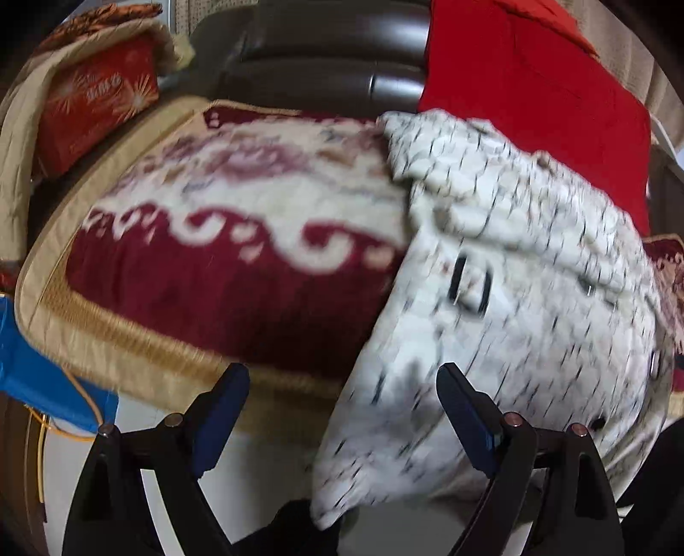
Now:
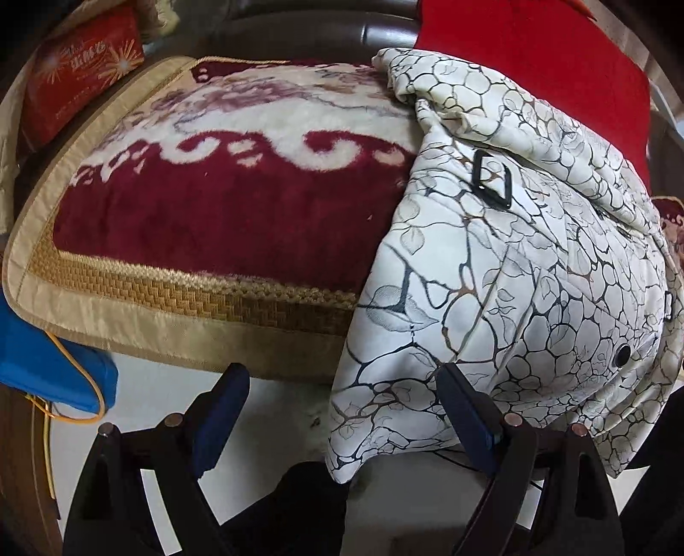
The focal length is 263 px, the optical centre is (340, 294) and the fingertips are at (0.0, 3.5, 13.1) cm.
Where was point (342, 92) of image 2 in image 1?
[343, 165]
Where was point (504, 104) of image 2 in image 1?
[498, 187]
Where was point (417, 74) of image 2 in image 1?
[415, 154]
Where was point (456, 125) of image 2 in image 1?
[446, 219]
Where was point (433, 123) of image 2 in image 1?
[424, 219]
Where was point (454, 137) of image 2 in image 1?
[442, 234]
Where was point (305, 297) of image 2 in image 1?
[297, 386]
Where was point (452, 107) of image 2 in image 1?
[445, 196]
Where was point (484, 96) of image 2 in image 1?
[478, 181]
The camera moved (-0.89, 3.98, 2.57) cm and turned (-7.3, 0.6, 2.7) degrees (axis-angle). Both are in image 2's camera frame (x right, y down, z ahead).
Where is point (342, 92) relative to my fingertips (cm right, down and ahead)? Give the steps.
Match in image 1: (343, 165)
Lens distortion: too large to triangulate
Depth by eye ≈ 20.9 cm
Right of the camera ≈ 0.1 cm
Down from the camera ≈ -20.4 cm
From the fingertips = (right, down, depth) − fingertips = (0.1, -20.4, 20.9) − (0.0, 3.5, 13.1) = (0.1, -23.9, 7.8) cm
Between the fingers? no
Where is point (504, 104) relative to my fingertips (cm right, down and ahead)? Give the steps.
Match in image 1: (498, 187)
Lens distortion: too large to triangulate
Depth by eye ≈ 15.0 cm
Right of the camera ≈ 14.3 cm
Down from the camera ≈ -16.6 cm
From the fingertips = (right, down, depth) − fingertips = (14.3, -16.6, 15.0) − (0.0, 3.5, 13.1) = (14.3, -20.1, 1.9) cm
Between the fingers? no
